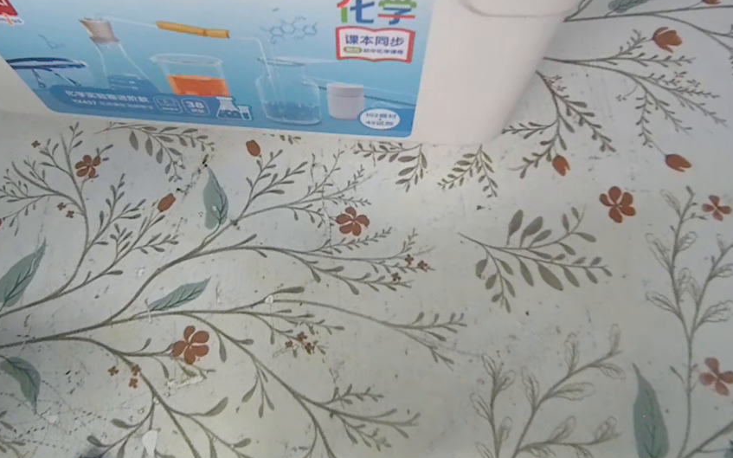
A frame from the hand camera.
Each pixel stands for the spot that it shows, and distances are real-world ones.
dist the spot at pixel 590,9 to the spot at pixel 576,447	22.1cm
the spot at pixel 590,9 observed depth	33.2cm
measured depth of the spot at pixel 433,274	27.2cm
farther-by the spot at pixel 519,214 vs the spot at pixel 576,447	3.8cm
depth at the spot at pixel 196,399	24.9cm
range to the spot at pixel 433,383	25.4cm
